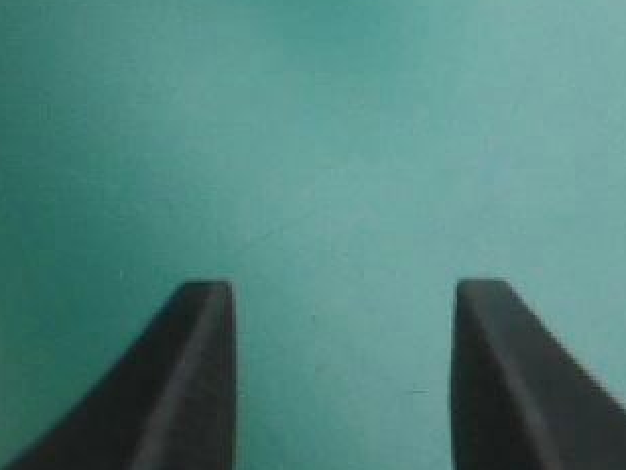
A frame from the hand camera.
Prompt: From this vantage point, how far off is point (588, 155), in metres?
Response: Approx. 0.501 metres

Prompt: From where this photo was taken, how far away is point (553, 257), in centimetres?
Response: Approx. 48.6 centimetres

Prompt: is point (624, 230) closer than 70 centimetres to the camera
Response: Yes

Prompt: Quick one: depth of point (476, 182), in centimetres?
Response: Approx. 50.6 centimetres

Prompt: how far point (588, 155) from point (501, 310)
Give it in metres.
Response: Approx. 0.412 metres

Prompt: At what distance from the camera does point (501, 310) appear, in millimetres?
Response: Approx. 108 millimetres

